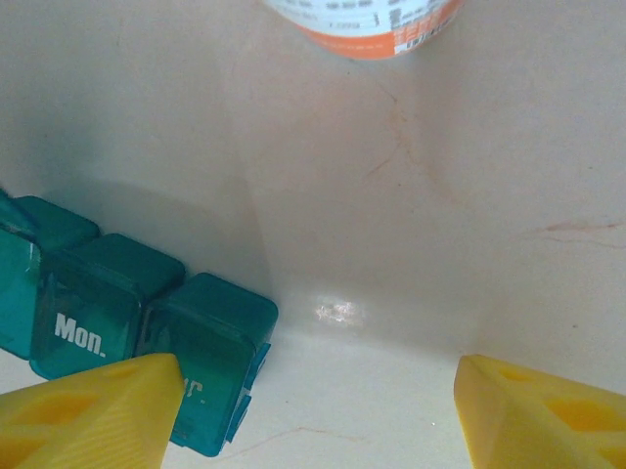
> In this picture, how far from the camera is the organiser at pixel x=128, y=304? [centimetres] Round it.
9 centimetres
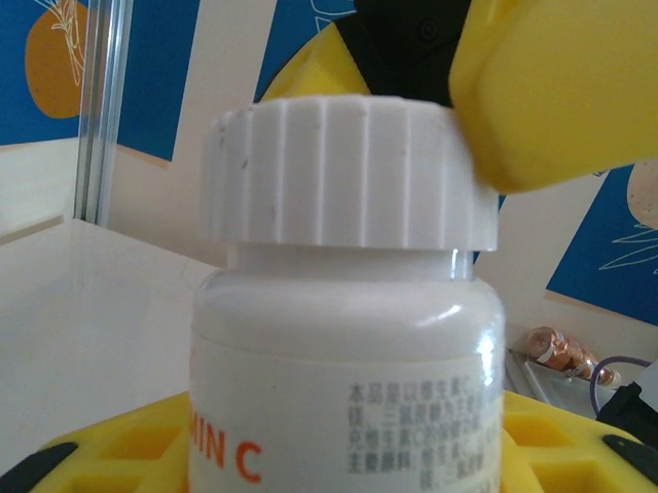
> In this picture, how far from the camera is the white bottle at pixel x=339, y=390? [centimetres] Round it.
5 centimetres
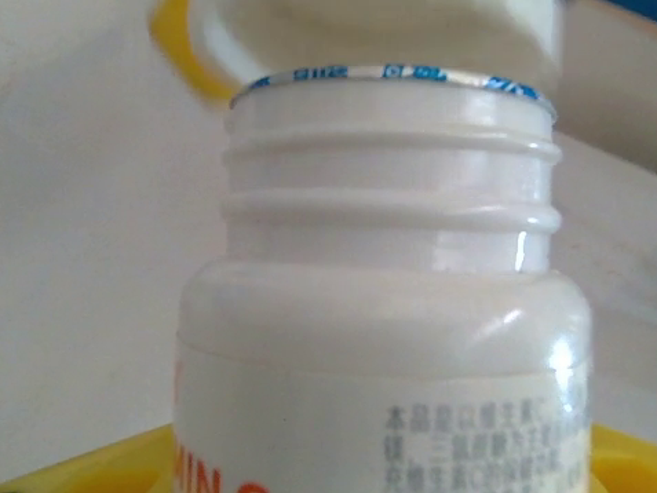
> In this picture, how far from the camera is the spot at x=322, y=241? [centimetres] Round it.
6 centimetres
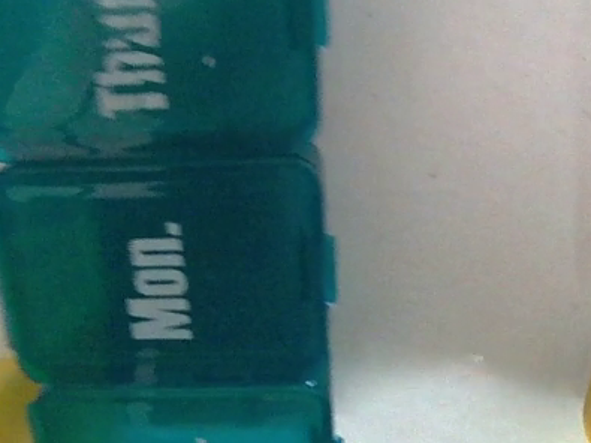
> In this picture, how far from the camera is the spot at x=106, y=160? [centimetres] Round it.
7 centimetres
